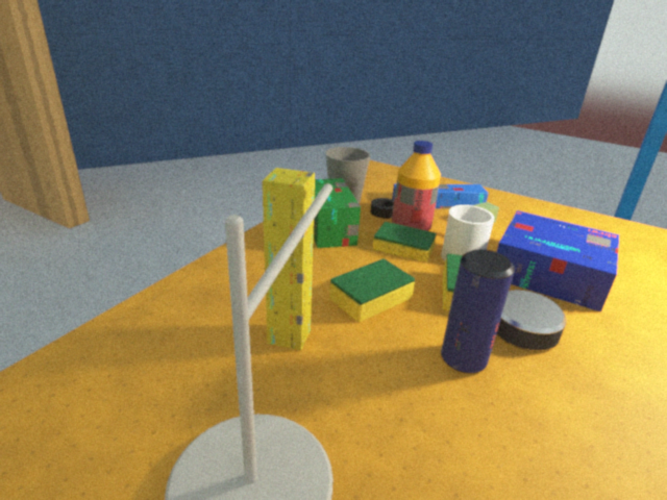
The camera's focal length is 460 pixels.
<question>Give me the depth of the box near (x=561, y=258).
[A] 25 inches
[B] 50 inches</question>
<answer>A</answer>
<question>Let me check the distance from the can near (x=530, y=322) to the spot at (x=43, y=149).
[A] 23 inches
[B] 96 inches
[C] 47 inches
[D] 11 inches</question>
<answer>B</answer>
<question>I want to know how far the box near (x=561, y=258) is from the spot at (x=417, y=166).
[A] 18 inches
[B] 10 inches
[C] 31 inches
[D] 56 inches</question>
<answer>B</answer>
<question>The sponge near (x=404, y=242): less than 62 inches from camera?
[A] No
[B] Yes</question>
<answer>B</answer>
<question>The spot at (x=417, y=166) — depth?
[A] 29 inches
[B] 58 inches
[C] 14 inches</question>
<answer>A</answer>
